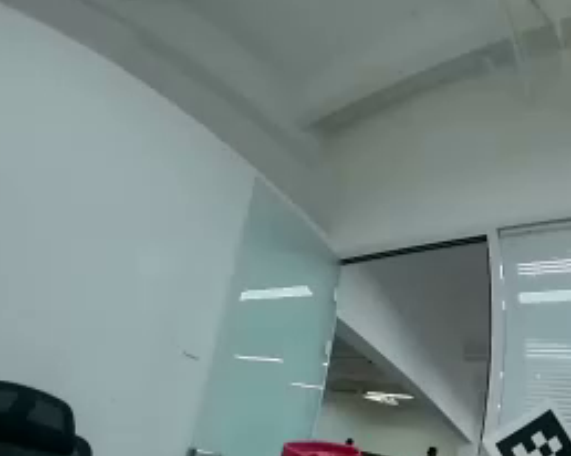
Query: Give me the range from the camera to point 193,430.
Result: 122.0 cm.
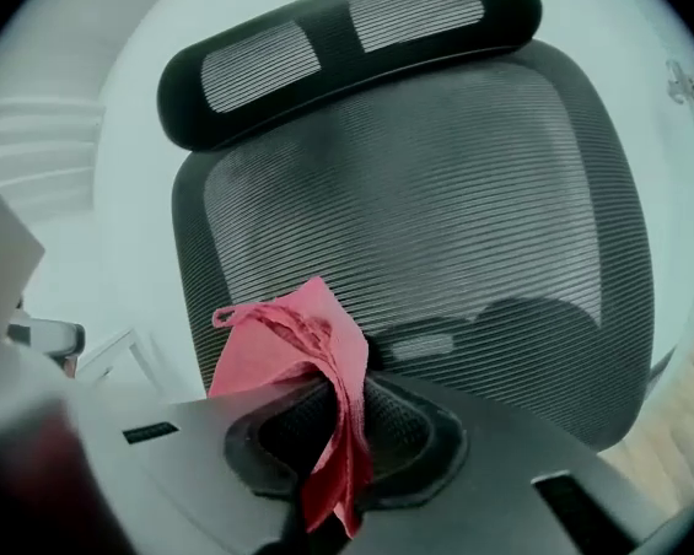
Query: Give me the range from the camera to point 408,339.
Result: 12.1 cm.
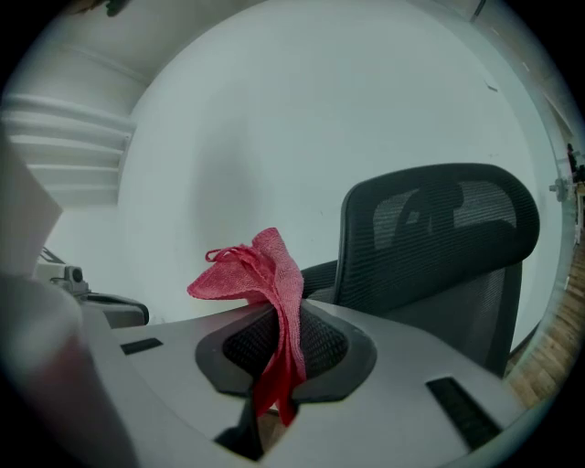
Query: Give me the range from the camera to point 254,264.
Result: 10.0 cm.
